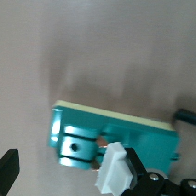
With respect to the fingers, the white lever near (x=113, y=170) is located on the right.
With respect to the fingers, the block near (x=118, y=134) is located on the right.
